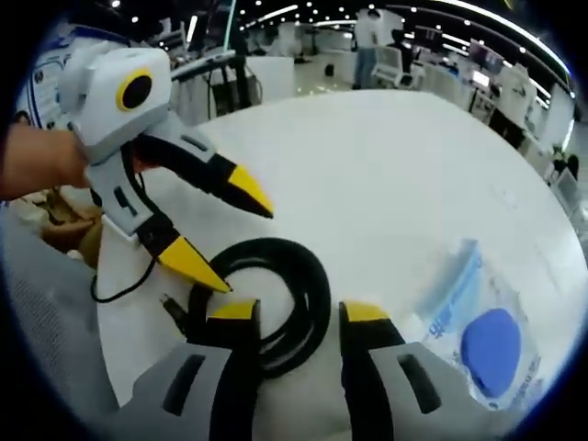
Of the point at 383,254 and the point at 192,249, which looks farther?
the point at 383,254

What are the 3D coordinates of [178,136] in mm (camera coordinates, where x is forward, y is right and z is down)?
(122, -93, -63)

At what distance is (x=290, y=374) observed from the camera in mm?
97

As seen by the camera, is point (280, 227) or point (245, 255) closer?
point (245, 255)

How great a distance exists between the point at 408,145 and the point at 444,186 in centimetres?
9.8

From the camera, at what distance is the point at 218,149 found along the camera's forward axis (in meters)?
0.27

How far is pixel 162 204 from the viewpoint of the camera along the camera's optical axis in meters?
0.20

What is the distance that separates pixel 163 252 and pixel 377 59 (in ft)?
10.27

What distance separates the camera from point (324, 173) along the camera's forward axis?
22.0cm

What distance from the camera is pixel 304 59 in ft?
12.78

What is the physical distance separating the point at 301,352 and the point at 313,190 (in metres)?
0.15

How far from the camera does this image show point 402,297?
0.13 meters

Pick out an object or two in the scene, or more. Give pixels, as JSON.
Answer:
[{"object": "cable", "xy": [277, 303]}]

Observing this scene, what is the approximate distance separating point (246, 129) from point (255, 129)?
0.059ft

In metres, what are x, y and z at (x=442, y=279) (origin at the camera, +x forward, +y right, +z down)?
(0.130, 0.127, 0.055)

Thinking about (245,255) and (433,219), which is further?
(433,219)

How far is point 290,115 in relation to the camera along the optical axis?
1.112 feet

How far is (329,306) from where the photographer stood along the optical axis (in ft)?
0.40
